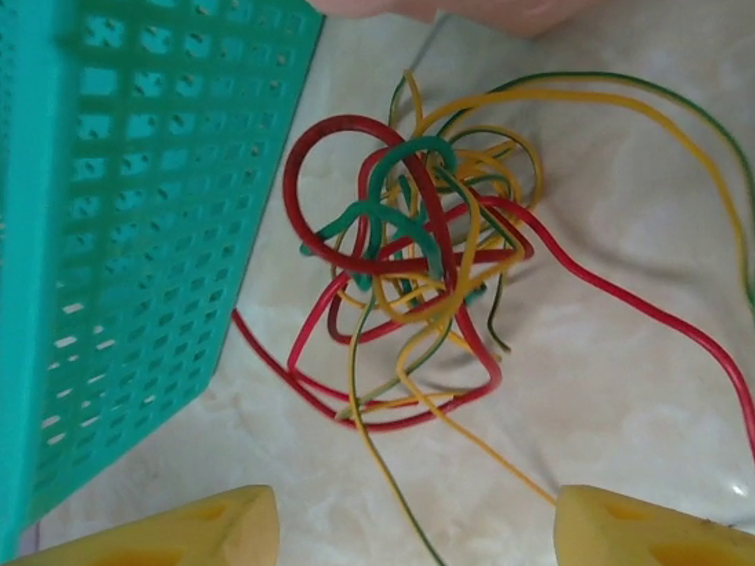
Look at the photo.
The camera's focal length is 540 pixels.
Is the pink plastic basket near (x=515, y=2) currently to the left of your hand? no
so is the teal basket near (x=135, y=94) more than 7 cm from the fingertips in a straight line or what? yes
The teal basket near (x=135, y=94) remains still. In the picture, must the pink plastic basket near (x=515, y=2) travel down or up to get to it? down
